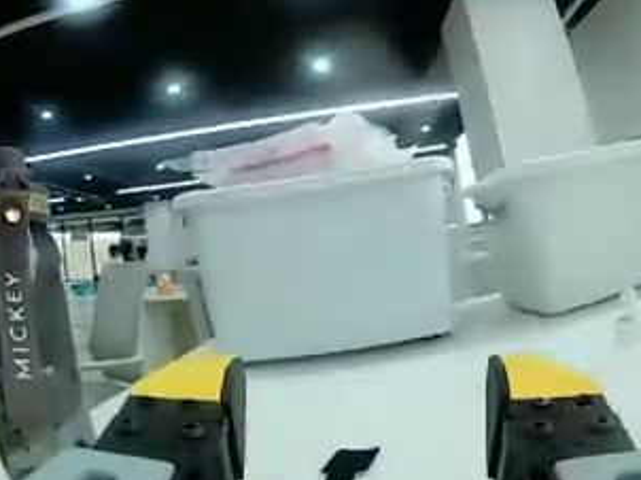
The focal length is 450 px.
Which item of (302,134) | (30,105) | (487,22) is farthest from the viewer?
(30,105)

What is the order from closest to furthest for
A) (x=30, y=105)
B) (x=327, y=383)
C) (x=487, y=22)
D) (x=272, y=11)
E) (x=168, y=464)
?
(x=168, y=464) → (x=327, y=383) → (x=487, y=22) → (x=272, y=11) → (x=30, y=105)

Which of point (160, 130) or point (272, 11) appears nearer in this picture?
point (272, 11)

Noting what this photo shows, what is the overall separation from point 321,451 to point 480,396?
0.163m

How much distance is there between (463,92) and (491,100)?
0.560 meters

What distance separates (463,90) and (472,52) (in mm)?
399

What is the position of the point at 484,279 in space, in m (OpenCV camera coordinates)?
(0.376, 0.102, 0.991)

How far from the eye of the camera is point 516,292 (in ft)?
2.349

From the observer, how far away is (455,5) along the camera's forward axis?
116.38 inches

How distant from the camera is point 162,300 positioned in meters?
2.217

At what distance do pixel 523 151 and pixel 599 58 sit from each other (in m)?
1.902

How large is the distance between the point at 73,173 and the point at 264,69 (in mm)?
3374

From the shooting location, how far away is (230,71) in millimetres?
4111

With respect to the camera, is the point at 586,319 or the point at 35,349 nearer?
the point at 35,349

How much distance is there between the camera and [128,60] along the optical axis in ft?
12.105

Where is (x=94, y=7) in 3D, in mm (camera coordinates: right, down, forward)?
(-1672, -1531, 2578)

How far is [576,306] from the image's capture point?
61.3cm

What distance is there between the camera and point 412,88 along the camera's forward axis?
4721 millimetres

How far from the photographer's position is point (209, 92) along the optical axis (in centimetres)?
449.0

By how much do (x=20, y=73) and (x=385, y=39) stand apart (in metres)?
3.689

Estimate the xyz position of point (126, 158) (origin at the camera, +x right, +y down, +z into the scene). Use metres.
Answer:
(-2.585, -0.961, 5.467)

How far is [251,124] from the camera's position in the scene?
200.08 inches

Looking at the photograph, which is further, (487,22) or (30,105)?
(30,105)
